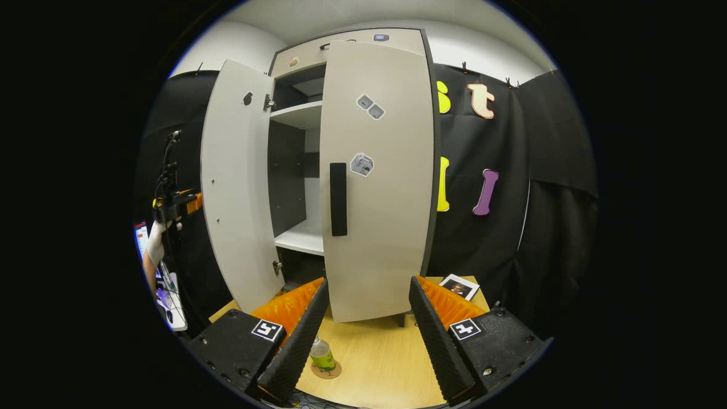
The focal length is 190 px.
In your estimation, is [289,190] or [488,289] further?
[488,289]

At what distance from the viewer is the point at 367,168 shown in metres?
0.370

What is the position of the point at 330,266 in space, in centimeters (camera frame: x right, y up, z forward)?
(-7.6, -15.6, 39.4)

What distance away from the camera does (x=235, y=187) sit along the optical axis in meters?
0.382

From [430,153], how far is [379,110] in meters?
0.157

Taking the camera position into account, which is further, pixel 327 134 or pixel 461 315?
pixel 327 134

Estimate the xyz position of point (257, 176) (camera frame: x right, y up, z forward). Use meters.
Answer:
(-0.303, 0.096, 0.459)

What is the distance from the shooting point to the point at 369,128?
0.350 meters

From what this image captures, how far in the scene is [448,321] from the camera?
73 millimetres

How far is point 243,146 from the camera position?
38.0cm

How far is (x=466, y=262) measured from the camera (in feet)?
3.172

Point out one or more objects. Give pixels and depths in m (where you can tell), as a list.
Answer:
- tabletop (376, 362)
- long dark handle (338, 199): 0.351 m
- round coaster (327, 374)
- small card (460, 286): 0.589 m

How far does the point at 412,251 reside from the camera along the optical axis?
438 mm

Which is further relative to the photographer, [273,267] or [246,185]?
[273,267]

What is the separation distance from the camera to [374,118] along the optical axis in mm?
347

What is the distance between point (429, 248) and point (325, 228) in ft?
0.896

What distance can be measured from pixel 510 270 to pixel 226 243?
1.557 meters

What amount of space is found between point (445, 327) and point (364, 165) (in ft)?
1.124
